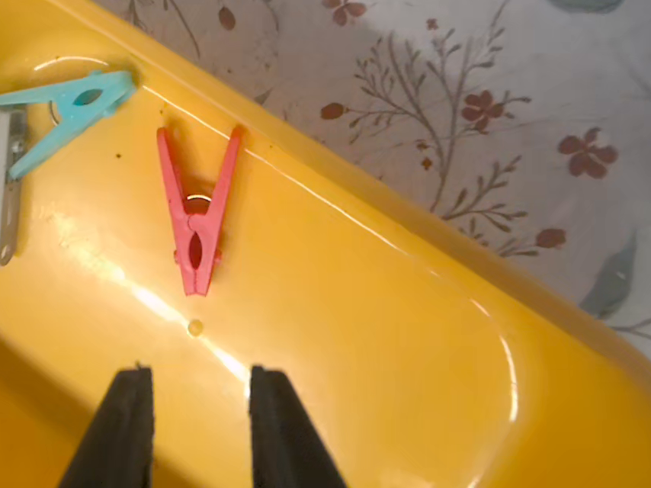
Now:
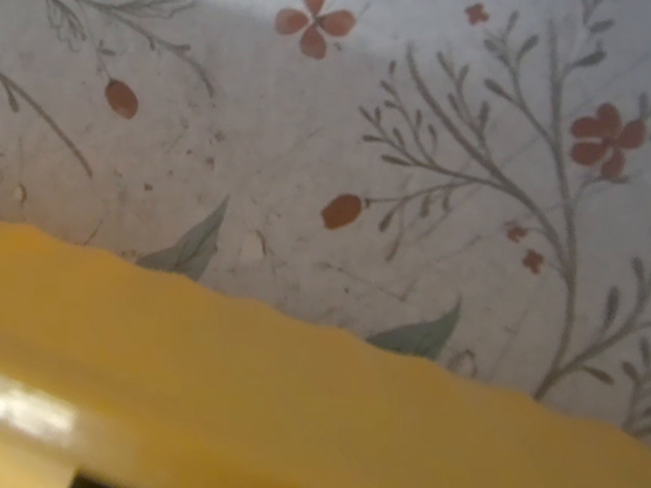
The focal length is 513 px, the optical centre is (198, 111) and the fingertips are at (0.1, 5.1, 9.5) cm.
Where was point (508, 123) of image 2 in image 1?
[432, 87]
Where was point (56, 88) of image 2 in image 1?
[191, 3]
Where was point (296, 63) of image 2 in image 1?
[328, 25]
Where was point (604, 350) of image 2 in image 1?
[451, 219]
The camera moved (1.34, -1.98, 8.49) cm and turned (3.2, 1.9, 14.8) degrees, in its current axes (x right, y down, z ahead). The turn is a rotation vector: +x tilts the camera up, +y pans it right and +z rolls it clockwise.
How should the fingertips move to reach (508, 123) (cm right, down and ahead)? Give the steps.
Match in image 1: (432, 87)
Lens distortion: small
With the camera's turn undone = (432, 87) rotated by (-3.2, -1.9, -14.8) degrees = (401, 60)
Disparity in x = 401 - 508 = -107 px
Pixels from centre = 401 - 198 = 203 px
Depth = (focal length * move right - pixels from centre * move ahead) / disparity = (513 * 1.34 - 203 * 8.49) / (-107) = (687.42 - 1723.47) / (-107) = -1036.05 / (-107) = 9.7 cm
Right of the camera = (x - centre x) * depth / focal length = (508 - 198) * 9.7 / 513 = 5.9 cm
Down from the camera = (y - centre y) * depth / focal length = (123 - 111) * 9.7 / 513 = 0.2 cm
Offset = (right, down, depth) - fingertips = (5.9, 0.2, 9.7) - (0.1, 5.1, 9.5) = (5.8, -4.9, 0.2) cm
Between the fingers? no
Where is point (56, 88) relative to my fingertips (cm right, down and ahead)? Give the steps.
Match in image 1: (191, 3)
Lens distortion: small
With the camera's turn undone = (191, 3) rotated by (-3.2, -1.9, -14.8) degrees = (151, 40)
Disparity in x = 151 - 56 = 95 px
Pixels from centre = 151 - 198 = -47 px
Depth = (focal length * move right - pixels from centre * move ahead) / disparity = (513 * 1.34 - (-47) * 8.49) / 95 = (687.42 - (-399.03)) / 95 = 1086.45 / 95 = 11.4 cm
Right of the camera = (x - centre x) * depth / focal length = (56 - 198) * 11.4 / 513 = -3.2 cm
Down from the camera = (y - centre y) * depth / focal length = (88 - 111) * 11.4 / 513 = -0.5 cm
Offset = (right, down, depth) - fingertips = (-3.2, -0.5, 11.4) - (0.1, 5.1, 9.5) = (-3.3, -5.6, 1.9) cm
Between the fingers? no
